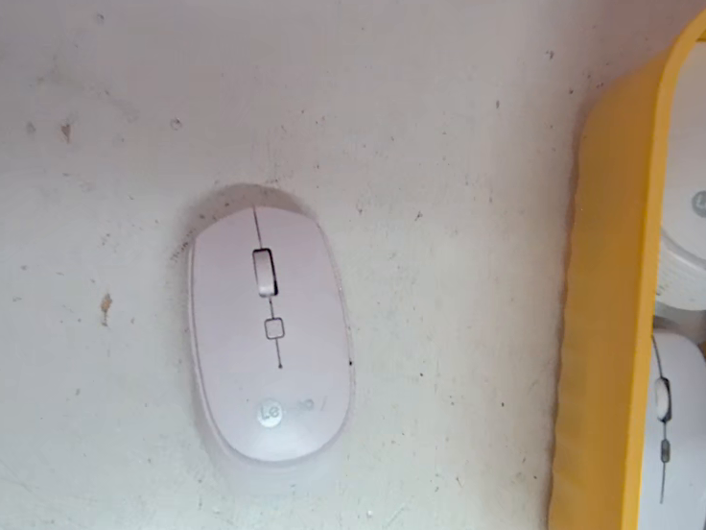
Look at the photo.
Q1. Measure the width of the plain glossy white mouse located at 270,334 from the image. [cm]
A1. From the image, the width of the plain glossy white mouse located at 270,334 is estimated at 5.5 cm.

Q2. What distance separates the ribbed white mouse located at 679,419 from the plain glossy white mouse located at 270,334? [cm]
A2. The distance from the ribbed white mouse located at 679,419 to the plain glossy white mouse located at 270,334 is 16.5 cm.

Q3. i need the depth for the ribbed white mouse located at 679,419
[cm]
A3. The camera is separated from the ribbed white mouse located at 679,419 by 25.4 cm.

